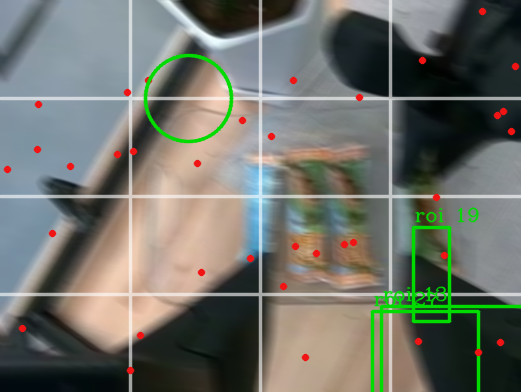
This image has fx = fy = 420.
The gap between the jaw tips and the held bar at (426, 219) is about 0.23m.
